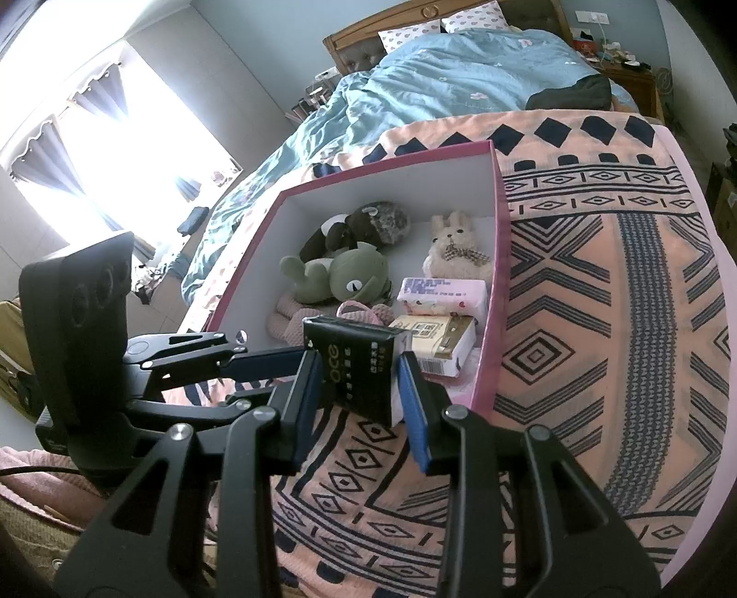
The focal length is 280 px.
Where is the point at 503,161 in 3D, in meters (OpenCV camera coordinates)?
(0.203, -0.178, 0.330)

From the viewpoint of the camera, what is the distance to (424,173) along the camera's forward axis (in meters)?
0.28

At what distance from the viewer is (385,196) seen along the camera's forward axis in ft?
1.07

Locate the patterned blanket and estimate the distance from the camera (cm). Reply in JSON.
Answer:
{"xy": [599, 322], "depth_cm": 18.1}

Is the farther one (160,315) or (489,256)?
(160,315)

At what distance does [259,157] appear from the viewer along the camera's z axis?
2409 mm

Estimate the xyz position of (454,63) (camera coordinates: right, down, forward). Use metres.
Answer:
(0.443, -1.034, 0.931)

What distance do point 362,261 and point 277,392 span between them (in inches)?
8.42

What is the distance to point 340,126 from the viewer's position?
1.05m

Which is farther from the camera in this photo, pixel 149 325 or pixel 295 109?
pixel 295 109

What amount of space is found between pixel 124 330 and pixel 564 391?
31.9 cm

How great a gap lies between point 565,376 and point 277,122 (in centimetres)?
309.1

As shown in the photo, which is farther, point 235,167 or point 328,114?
point 235,167

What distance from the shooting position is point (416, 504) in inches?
7.42

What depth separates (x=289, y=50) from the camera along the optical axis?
186.1cm

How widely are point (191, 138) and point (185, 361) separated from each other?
2670mm

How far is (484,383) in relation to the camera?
0.485ft

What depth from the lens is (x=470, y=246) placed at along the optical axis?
0.870 feet
